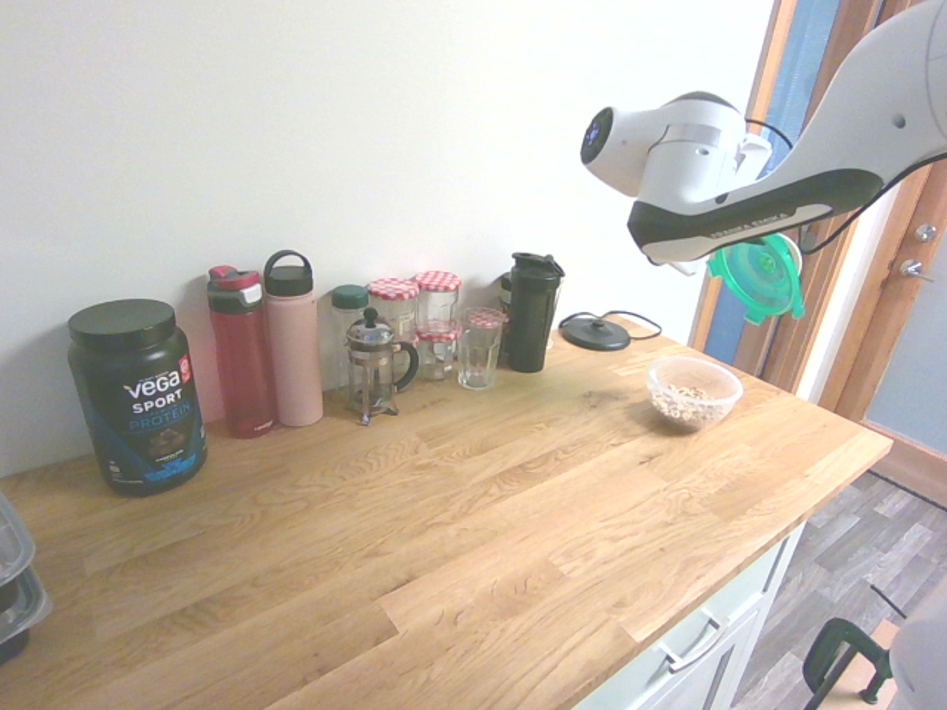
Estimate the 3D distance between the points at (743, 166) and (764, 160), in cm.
3.2
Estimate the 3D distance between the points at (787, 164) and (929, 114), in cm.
10.1
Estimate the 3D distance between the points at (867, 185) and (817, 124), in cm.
6.2
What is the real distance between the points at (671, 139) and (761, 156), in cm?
22.0
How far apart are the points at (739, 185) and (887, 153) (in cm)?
34.4
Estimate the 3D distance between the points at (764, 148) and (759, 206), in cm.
30.2
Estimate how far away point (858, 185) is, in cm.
45.6
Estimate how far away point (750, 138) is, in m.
0.73
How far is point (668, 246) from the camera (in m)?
0.62
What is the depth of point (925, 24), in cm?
39.3
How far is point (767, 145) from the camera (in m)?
0.75
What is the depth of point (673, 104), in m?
0.63
